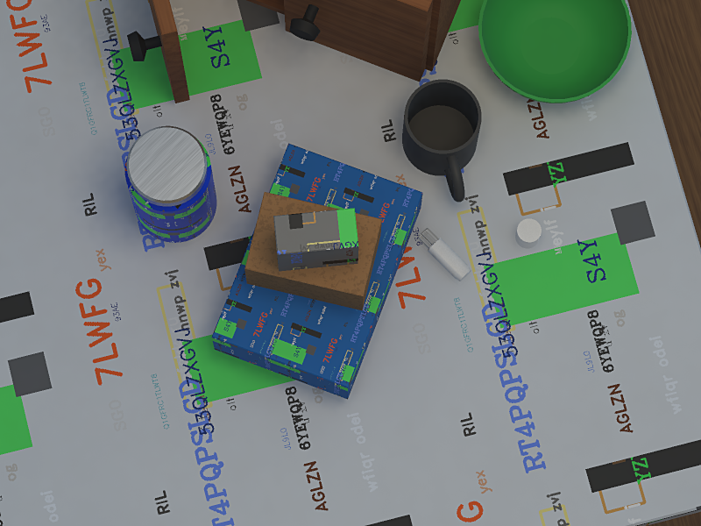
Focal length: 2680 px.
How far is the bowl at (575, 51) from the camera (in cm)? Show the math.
Real span ≈ 13.2 cm
Edge pixels: (483, 51), (627, 51)
Span in the image = 627 − 483 = 144 px
Depth = focal length × real span / span in the image = 2680 × 13.2 / 144 = 245.7 cm
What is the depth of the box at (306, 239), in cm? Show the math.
Real span ≈ 6.9 cm
Edge pixels: (276, 243), (357, 235)
Span in the image = √((357 − 276)² + (243 − 235)²) = 81 px
Depth = focal length × real span / span in the image = 2680 × 6.9 / 81 = 228.3 cm
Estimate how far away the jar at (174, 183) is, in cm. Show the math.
Real span ≈ 7.3 cm
Edge pixels: (130, 194), (212, 174)
Span in the image = √((212 − 130)² + (194 − 174)²) = 84 px
Depth = focal length × real span / span in the image = 2680 × 7.3 / 84 = 232.9 cm
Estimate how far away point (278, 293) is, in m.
2.376
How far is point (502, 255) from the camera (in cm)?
244.7
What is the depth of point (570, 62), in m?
2.484
